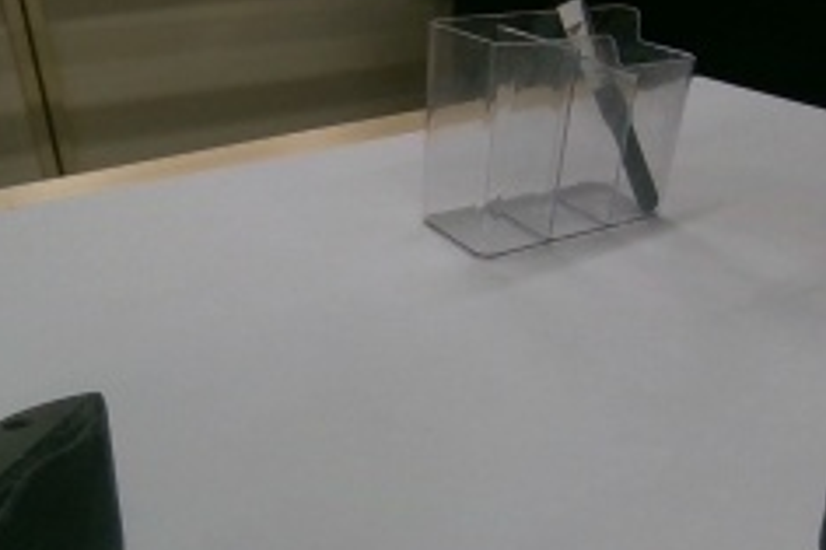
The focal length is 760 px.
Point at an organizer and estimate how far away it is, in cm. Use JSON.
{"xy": [551, 110], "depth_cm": 34.6}
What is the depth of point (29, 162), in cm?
140.9
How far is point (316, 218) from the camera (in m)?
0.408
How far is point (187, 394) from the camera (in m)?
0.276
